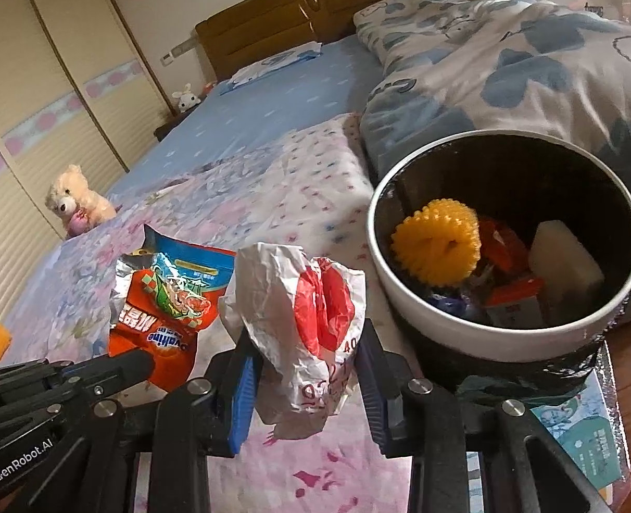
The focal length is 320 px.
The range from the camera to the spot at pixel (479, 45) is 39 centimetres.
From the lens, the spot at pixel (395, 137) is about 33 centimetres away.
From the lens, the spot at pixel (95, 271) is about 41 centimetres away.
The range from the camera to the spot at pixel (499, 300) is 22 centimetres.
